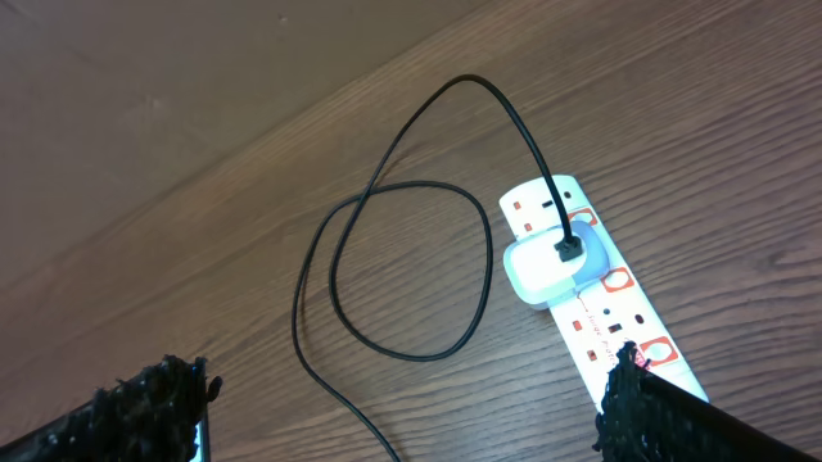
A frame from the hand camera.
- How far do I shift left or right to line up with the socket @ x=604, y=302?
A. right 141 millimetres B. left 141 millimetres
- A
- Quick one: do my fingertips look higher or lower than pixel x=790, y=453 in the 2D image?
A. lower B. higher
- B
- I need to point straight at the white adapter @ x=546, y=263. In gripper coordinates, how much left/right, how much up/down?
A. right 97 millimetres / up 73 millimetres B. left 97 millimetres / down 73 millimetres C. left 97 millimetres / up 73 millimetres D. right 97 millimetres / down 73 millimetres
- D
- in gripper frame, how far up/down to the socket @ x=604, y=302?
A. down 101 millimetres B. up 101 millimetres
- A
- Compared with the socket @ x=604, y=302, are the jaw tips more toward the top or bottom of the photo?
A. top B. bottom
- B
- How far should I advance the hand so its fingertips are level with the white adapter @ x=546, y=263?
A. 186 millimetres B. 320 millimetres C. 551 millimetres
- A
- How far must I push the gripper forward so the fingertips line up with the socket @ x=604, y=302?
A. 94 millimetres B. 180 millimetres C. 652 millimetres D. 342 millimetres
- B
